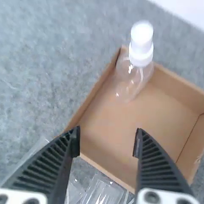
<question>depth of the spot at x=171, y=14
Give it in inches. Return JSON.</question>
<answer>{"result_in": 13.3}</answer>
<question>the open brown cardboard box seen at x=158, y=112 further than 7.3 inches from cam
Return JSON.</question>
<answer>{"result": true}</answer>
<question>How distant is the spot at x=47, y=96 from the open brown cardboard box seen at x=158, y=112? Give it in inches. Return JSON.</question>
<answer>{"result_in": 6.6}</answer>
